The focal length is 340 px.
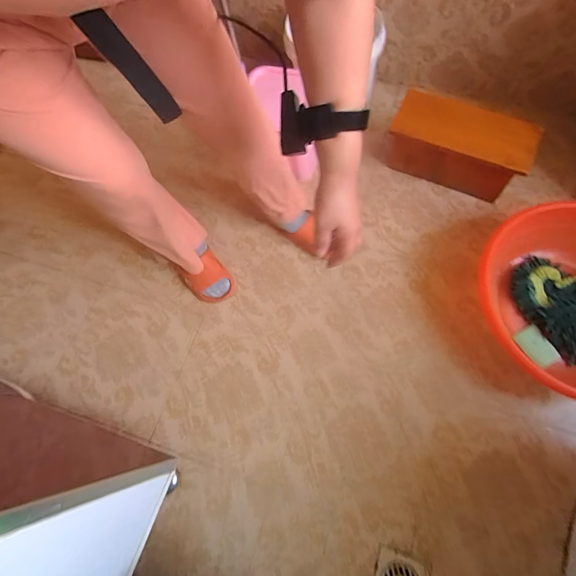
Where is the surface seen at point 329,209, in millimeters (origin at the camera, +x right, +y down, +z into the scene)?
(53, -96, 407)

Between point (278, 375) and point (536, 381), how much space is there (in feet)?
1.935

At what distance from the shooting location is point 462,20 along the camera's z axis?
85.6 cm

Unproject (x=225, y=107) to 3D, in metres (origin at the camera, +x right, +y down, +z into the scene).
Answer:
(-0.092, -0.278, 0.523)

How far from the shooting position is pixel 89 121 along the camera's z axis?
499mm

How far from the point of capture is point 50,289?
3.295ft

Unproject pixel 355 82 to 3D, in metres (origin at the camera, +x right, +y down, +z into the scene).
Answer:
(0.073, -0.216, 0.342)

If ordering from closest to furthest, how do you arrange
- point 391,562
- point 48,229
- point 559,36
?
point 391,562 < point 559,36 < point 48,229

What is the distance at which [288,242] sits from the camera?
0.941m

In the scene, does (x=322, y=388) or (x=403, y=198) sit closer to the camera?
(x=322, y=388)

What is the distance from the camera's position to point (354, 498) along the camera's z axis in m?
0.751

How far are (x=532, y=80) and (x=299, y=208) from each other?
0.814m

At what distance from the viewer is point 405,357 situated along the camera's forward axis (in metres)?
0.807

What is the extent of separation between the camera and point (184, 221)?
811 millimetres

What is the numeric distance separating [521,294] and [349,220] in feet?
2.063

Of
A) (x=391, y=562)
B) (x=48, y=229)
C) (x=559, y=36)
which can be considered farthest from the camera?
(x=48, y=229)

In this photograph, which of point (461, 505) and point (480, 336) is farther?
point (480, 336)

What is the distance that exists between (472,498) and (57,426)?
95.4 centimetres

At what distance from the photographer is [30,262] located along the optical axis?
104.7cm

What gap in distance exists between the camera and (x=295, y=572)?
734mm

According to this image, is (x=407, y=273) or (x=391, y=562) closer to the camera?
(x=391, y=562)

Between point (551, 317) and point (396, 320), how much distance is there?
35.4cm

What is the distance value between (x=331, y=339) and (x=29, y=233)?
930 millimetres
